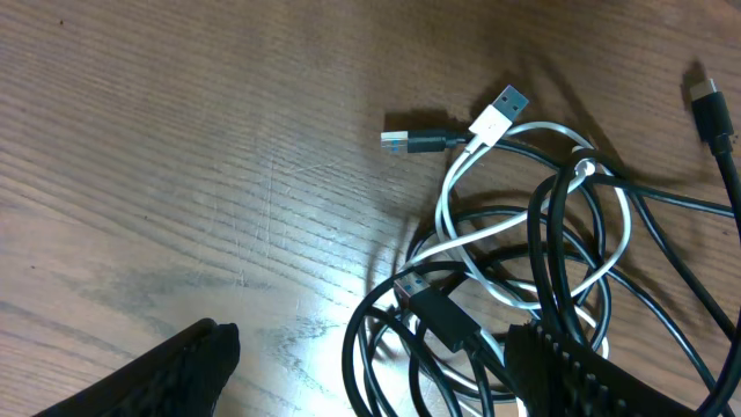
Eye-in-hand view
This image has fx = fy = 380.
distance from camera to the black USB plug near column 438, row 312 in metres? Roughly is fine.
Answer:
0.15 m.
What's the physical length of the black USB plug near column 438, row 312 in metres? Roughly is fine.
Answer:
0.04 m.
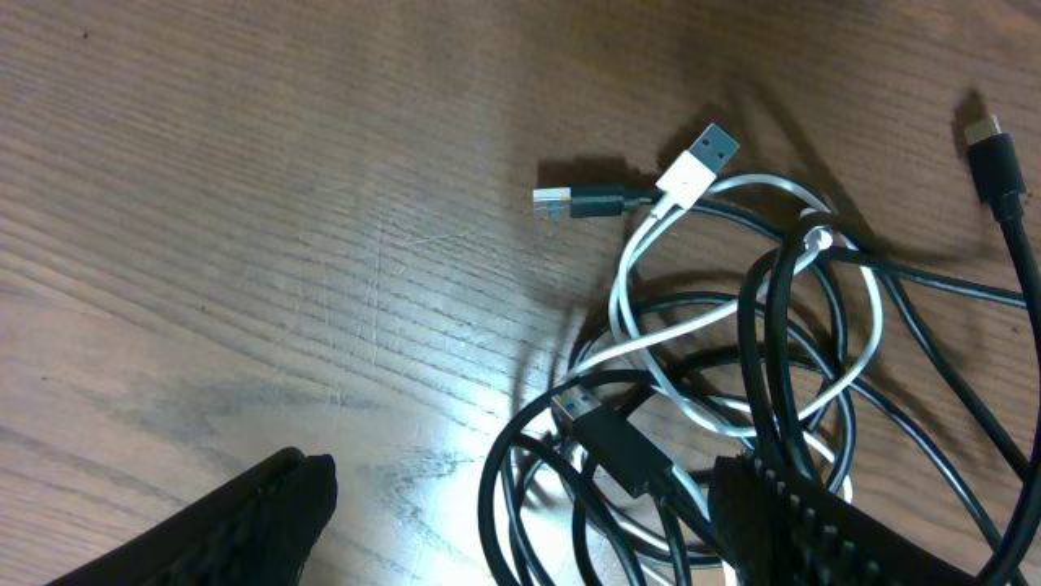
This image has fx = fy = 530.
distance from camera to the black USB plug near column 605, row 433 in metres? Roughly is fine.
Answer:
0.15 m.
